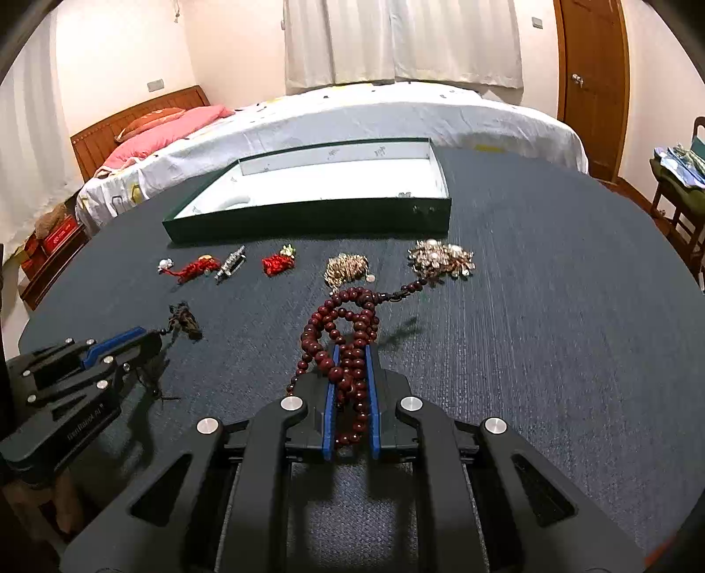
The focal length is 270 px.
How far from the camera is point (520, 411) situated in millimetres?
111

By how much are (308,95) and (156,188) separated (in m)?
1.012

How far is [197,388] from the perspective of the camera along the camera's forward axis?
0.145m

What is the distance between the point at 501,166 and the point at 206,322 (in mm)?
456

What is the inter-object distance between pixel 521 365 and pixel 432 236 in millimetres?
134

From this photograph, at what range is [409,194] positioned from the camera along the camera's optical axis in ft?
0.932

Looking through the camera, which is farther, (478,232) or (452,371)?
(478,232)

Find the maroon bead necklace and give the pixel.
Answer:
(348, 326)

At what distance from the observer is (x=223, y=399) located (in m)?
0.139

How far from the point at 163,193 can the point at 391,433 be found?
29.12 inches

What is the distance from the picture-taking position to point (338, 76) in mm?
1452

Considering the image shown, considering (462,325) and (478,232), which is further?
(478,232)

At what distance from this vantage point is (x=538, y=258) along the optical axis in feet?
0.632

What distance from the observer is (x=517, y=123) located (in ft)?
1.419

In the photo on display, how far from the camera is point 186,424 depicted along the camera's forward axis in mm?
126

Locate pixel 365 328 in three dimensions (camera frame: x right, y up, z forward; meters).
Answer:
(0.006, -0.020, 0.121)

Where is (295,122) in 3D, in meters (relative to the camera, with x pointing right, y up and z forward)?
(-0.134, 0.379, 0.548)

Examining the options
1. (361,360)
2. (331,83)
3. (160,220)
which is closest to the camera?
(361,360)
